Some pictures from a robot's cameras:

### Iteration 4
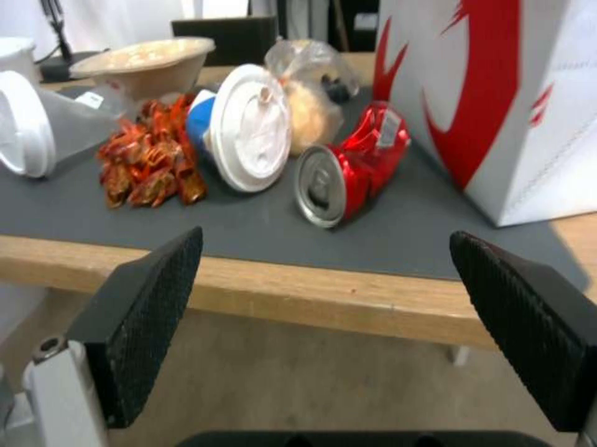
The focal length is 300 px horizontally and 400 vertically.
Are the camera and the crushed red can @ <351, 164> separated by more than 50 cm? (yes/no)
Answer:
no
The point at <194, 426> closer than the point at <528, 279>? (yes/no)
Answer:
no
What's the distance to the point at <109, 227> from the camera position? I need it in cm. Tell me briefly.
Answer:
Approximately 28.4 cm.

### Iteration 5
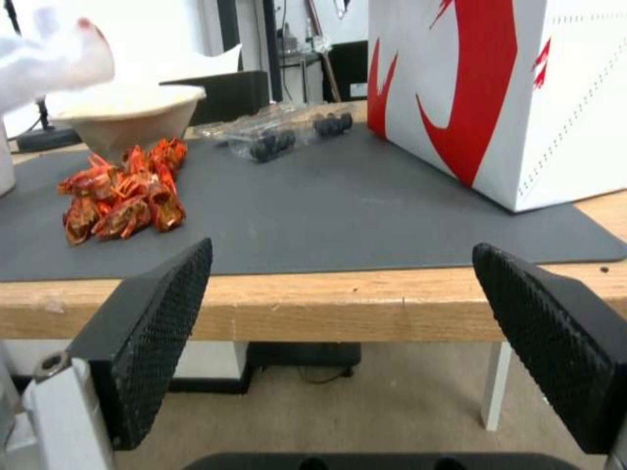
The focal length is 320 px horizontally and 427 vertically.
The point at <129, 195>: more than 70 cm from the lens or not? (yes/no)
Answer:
no
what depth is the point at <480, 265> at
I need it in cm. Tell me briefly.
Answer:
Roughly 11.8 cm from the viewpoint.
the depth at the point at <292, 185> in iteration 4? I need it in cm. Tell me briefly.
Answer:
I'd estimate 31.8 cm.
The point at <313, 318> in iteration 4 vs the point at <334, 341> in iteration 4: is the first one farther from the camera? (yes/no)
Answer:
no
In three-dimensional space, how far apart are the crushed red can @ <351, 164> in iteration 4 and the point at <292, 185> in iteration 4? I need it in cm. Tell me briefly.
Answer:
Best guess: 9.0 cm.
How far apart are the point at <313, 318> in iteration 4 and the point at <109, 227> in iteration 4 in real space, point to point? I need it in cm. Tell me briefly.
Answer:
They're about 20.5 cm apart.
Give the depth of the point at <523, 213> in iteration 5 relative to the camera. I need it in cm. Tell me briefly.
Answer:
I'd estimate 23.4 cm.
